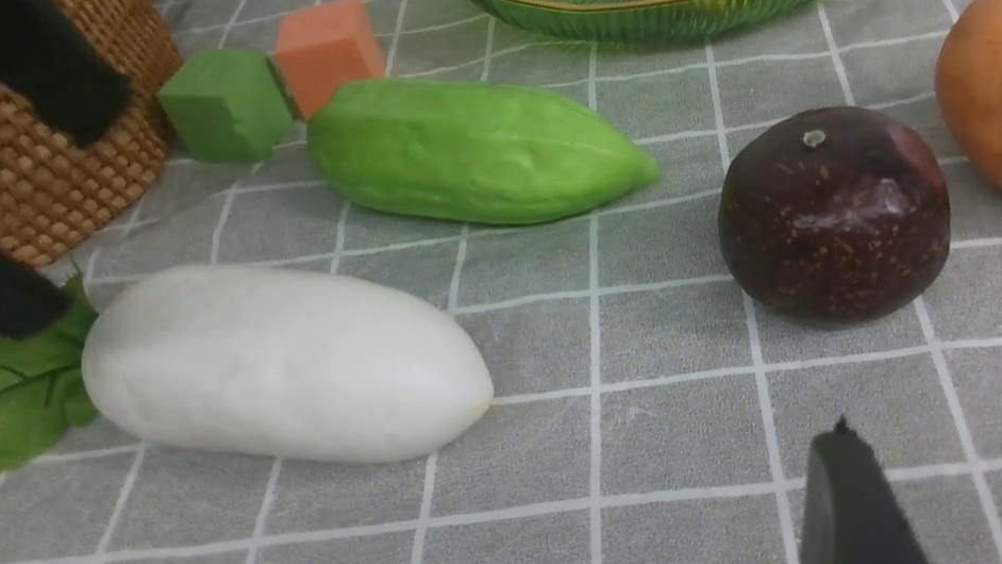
**What is the maximum extent of the light green cucumber?
A. 8.1 centimetres B. 12.7 centimetres**
B. 12.7 centimetres

**What's the z-distance of the orange cube from the camera?
A. 185.4 centimetres B. 86.6 centimetres C. 40.5 centimetres**
C. 40.5 centimetres

**Check whether the light green cucumber measures more than 3 centimetres from side to side.
A. No B. Yes**
B. Yes

